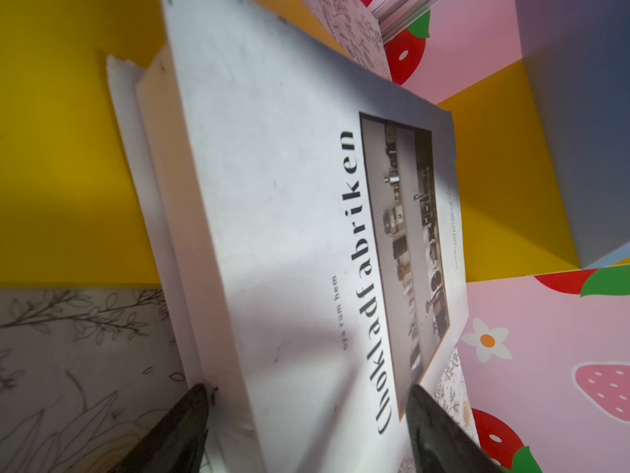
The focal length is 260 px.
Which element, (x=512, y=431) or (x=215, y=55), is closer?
(x=215, y=55)

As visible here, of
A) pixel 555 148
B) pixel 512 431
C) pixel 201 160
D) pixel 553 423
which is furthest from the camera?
pixel 512 431

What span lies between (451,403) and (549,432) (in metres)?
0.18

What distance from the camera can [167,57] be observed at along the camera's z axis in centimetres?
6.2

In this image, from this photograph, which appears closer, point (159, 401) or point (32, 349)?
point (32, 349)

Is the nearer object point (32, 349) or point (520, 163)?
point (32, 349)

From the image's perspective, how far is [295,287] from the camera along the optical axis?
8.3cm

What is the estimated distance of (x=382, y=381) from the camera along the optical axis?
0.381ft

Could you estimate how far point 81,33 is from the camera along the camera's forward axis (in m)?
0.09

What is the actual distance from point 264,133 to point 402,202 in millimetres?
101

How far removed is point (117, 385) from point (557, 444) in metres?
0.53

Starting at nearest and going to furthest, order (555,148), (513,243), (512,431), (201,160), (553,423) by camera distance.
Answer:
(201,160) < (555,148) < (513,243) < (553,423) < (512,431)

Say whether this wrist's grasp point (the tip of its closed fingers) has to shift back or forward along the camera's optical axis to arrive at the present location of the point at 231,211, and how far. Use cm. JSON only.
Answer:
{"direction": "back", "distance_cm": 2.3}

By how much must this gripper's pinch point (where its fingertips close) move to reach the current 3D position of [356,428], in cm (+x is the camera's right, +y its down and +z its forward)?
(1.9, 1.3, 0.6)

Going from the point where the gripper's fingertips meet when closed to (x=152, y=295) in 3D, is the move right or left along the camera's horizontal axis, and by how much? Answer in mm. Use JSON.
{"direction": "left", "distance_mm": 58}

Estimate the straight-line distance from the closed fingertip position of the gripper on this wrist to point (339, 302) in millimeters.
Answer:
35

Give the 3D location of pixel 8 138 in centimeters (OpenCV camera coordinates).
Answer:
(-8.3, -2.5, 7.0)

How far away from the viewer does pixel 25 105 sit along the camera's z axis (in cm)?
7.5

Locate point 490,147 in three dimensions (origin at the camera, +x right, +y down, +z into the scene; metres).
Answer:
(0.181, -0.085, 0.283)

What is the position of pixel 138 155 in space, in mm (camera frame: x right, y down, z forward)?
(-59, -25, 89)

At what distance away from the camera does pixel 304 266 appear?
0.09 meters

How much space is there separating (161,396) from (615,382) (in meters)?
0.48

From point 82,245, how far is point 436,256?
19.7 cm

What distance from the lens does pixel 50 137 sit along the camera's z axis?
77 mm

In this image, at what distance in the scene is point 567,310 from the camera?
340 mm

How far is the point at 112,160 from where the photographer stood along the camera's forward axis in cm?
8.8

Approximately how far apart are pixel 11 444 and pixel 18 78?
0.09 m
